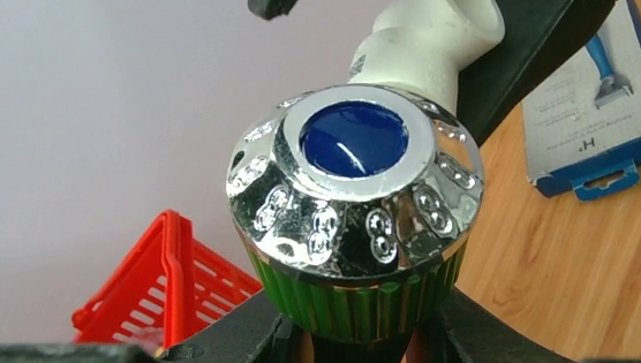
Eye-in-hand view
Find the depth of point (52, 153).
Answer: around 58.3 cm
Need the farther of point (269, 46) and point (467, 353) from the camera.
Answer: point (269, 46)
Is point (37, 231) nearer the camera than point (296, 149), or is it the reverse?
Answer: point (296, 149)
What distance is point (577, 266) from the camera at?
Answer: around 37.9 cm
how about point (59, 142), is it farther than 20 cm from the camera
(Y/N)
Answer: Y
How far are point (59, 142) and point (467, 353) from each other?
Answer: around 60.3 cm
